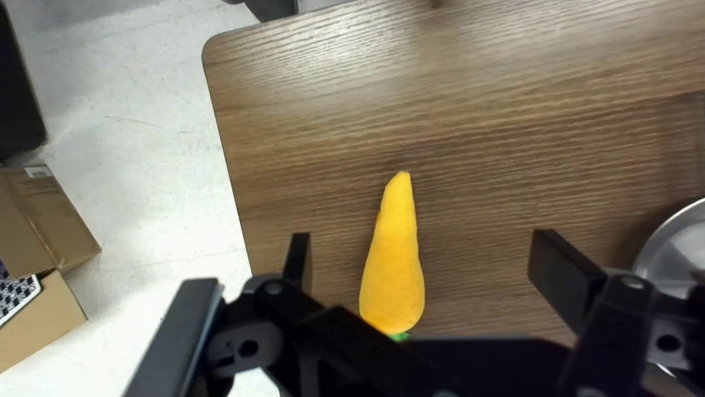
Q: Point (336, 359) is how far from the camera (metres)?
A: Roughly 0.084 metres
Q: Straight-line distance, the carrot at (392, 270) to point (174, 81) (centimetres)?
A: Roughly 96.5 centimetres
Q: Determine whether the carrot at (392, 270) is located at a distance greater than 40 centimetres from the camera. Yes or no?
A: No
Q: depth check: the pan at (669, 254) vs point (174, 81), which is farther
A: Point (174, 81)
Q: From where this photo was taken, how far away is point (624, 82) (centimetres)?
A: Roughly 26.5 centimetres
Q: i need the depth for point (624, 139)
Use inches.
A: Roughly 10.7 inches
